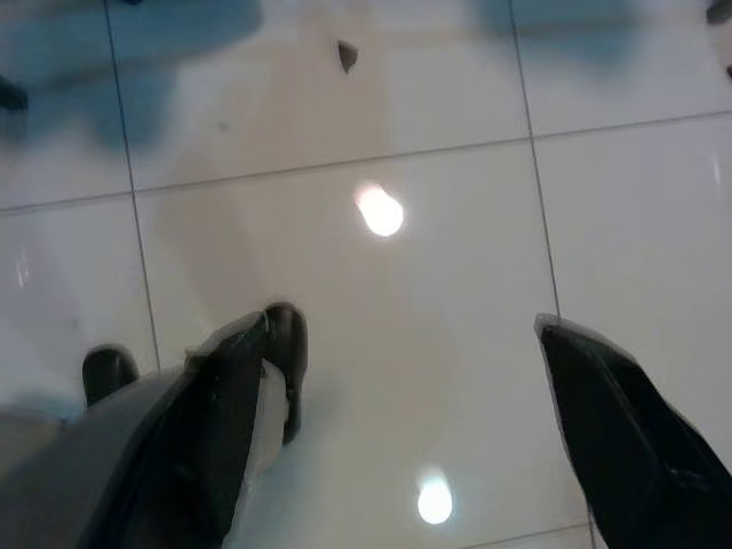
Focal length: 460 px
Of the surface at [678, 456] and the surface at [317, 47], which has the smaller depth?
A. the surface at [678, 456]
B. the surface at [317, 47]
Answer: A. the surface at [678, 456]
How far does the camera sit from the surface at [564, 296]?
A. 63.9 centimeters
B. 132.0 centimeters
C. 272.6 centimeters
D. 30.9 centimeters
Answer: A. 63.9 centimeters
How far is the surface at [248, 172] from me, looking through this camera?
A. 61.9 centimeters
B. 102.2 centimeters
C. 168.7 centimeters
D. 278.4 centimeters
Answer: A. 61.9 centimeters
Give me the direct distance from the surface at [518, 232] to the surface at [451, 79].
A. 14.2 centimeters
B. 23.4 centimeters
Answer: B. 23.4 centimeters
